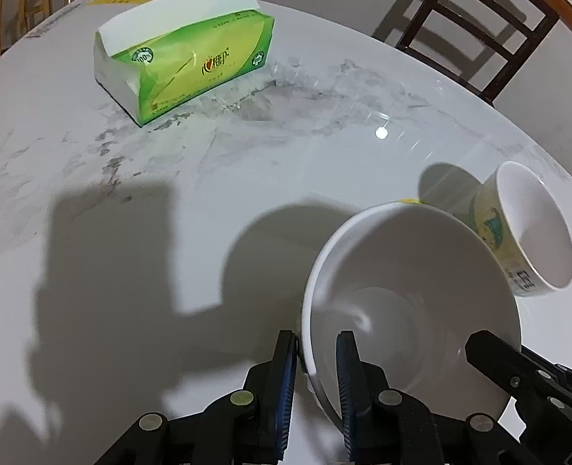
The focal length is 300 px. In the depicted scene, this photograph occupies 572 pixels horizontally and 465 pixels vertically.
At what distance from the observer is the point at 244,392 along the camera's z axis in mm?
77

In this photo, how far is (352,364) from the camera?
0.292 feet

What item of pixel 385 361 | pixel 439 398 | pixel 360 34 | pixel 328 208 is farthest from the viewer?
pixel 360 34

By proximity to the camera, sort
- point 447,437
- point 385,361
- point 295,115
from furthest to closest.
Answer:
point 295,115, point 385,361, point 447,437

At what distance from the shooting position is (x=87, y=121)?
19.8cm

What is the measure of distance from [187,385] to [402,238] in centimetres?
13.4

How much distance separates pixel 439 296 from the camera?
149 millimetres

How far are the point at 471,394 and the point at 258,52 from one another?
293 mm

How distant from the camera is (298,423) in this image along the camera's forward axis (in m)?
0.139

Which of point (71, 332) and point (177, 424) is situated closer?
point (177, 424)

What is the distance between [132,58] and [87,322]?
17.1 cm

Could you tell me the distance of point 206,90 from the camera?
0.752 feet

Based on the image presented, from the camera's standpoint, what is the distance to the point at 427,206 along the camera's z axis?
12.8 cm

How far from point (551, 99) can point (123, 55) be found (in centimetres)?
125.4

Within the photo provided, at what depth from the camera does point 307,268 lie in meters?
0.182

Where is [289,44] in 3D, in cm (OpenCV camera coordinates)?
(-0.1, -21.4, 29.5)

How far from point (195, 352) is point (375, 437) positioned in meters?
0.113

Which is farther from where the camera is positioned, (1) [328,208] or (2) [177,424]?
(1) [328,208]

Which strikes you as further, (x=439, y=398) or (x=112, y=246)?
(x=112, y=246)

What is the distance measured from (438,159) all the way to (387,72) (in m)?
0.139

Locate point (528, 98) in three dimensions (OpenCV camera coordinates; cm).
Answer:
(85.3, -52.3, 75.1)

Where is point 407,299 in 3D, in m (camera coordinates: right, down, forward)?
(0.068, 0.038, 0.158)

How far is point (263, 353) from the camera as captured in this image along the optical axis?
15.4cm
